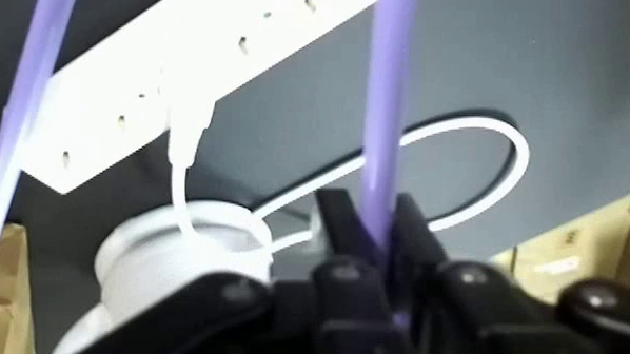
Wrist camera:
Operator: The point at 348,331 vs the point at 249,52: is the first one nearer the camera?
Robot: yep
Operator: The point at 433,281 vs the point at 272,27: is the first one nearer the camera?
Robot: yep
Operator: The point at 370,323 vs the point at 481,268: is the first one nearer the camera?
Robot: yep
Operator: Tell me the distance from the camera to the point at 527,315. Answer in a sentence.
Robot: In this image, the depth of the point at 527,315 is roughly 0.120 m.
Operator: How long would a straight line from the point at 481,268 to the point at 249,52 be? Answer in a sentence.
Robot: The straight-line distance between the point at 481,268 and the point at 249,52 is 0.298 m.
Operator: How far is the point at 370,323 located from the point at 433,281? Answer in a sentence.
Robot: The point at 370,323 and the point at 433,281 are 0.027 m apart.
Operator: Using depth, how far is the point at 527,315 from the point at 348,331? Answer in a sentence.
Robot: Going straight from the point at 527,315 to the point at 348,331 covers 0.031 m.
